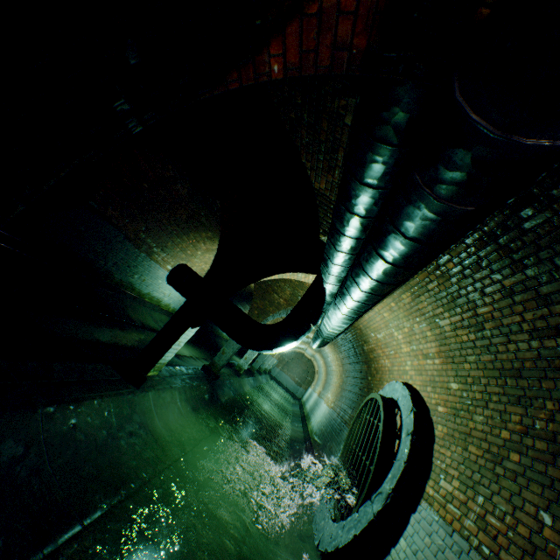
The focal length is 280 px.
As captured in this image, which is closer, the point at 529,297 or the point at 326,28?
the point at 326,28

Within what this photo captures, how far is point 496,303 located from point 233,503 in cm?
553

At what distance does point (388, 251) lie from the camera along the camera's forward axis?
2475 millimetres

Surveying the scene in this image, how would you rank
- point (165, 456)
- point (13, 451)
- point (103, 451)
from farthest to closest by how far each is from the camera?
point (165, 456) > point (103, 451) > point (13, 451)

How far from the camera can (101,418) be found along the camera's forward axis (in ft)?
13.0

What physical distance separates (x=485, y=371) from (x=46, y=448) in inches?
203

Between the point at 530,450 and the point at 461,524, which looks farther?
the point at 461,524

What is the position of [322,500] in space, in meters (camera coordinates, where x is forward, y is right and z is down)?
(6.12, 0.93, 4.81)

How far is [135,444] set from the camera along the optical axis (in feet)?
14.1

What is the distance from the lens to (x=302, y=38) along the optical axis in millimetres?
1369

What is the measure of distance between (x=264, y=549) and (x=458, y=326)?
181 inches

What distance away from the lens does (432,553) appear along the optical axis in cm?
316

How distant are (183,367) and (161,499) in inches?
194

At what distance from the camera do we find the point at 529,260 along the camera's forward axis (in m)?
2.58

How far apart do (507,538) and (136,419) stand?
4984 millimetres

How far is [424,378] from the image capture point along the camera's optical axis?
5.17 meters

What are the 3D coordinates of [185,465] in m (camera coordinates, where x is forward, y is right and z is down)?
(5.14, -1.74, 3.41)

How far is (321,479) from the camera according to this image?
8008mm

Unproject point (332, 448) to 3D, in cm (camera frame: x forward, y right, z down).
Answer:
(909, 169, 547)

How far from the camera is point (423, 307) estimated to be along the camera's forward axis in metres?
4.64

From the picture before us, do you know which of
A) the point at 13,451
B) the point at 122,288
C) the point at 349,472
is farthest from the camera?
the point at 122,288

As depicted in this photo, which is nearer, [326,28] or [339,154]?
[326,28]

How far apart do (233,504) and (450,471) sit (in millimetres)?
3832
